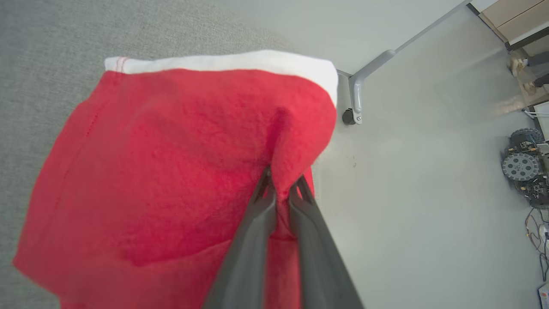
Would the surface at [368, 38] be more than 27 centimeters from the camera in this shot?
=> Yes.
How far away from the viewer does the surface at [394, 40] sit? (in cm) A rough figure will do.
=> Approx. 65 centimeters.
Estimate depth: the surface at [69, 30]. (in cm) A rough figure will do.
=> Approx. 18 centimeters.
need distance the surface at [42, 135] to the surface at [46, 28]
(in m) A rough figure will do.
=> Approx. 0.10 meters.
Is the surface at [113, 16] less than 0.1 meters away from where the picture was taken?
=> No.
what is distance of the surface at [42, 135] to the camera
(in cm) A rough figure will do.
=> Approx. 15 centimeters.
